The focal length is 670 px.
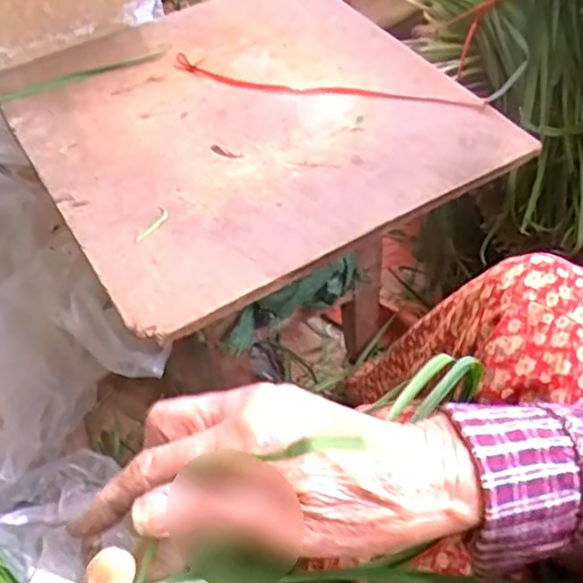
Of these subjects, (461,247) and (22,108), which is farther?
(461,247)

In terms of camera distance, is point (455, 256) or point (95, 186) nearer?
point (95, 186)

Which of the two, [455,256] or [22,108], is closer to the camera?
[22,108]

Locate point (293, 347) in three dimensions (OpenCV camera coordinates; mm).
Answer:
(3, 79, 958)

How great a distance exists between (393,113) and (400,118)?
0.039 ft

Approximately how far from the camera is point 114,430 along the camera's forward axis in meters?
0.895

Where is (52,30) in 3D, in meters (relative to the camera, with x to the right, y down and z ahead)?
(-0.300, -0.327, 0.841)

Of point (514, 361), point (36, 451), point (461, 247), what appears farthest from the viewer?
point (461, 247)

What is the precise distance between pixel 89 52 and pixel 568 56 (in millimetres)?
545

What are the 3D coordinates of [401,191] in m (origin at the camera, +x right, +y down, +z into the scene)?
(0.102, -0.093, 0.619)

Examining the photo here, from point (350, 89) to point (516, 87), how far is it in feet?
0.630

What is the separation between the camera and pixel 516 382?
0.391 m

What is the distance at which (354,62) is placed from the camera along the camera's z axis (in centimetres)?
77.1

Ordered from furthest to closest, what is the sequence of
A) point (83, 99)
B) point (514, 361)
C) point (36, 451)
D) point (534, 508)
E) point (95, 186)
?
point (36, 451) > point (83, 99) > point (95, 186) > point (514, 361) > point (534, 508)

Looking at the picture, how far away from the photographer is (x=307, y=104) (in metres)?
0.712

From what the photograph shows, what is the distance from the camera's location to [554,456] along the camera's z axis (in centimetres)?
25.7

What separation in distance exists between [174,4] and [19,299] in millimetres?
1251

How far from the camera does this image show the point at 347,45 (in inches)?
31.38

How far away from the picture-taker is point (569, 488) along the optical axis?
0.838ft

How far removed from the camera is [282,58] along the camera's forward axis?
0.774 metres

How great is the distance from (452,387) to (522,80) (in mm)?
485

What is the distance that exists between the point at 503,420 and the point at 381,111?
48.8cm

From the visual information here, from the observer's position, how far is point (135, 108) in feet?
2.343
